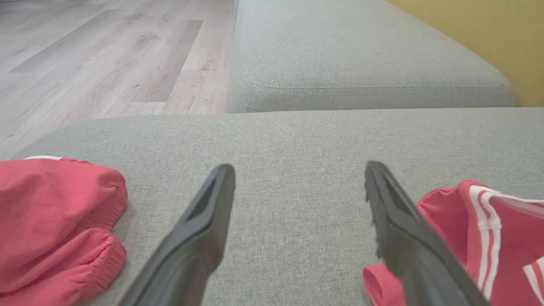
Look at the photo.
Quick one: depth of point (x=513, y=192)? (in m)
About 0.271 metres
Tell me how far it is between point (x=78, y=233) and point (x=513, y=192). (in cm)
About 33.6 centimetres
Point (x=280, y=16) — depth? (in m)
About 0.864 metres
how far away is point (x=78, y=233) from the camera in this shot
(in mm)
About 224 millimetres
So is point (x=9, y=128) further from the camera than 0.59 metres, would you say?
Yes
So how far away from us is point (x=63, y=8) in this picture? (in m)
About 2.465 metres
